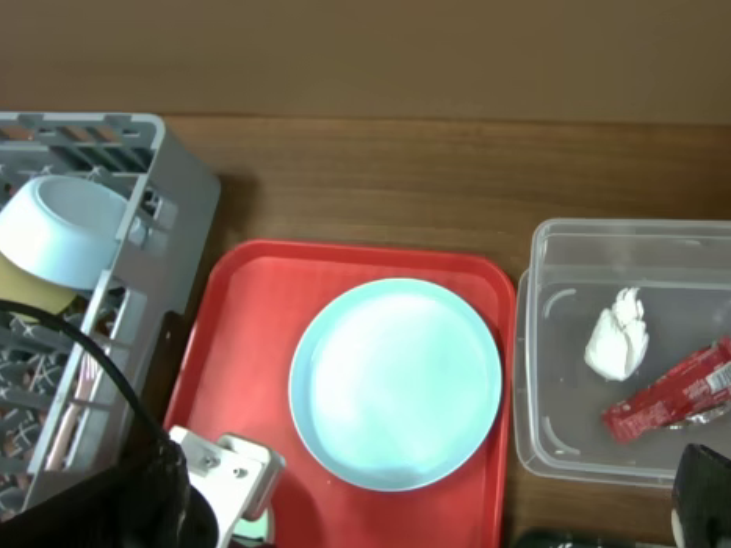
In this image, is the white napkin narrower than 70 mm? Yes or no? yes
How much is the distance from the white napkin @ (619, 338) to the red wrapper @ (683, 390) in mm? 67
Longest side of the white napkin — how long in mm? 75
